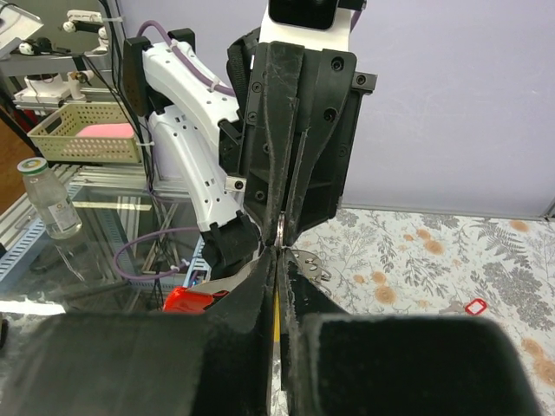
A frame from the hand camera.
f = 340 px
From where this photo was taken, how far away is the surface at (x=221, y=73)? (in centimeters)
69.2 centimeters
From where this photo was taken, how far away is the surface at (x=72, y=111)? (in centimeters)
105.6 centimeters
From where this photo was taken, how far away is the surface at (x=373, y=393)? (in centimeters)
3.0 centimeters
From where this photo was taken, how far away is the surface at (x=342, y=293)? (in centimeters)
62.2 centimeters
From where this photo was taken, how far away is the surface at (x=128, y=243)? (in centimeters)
69.5 centimeters
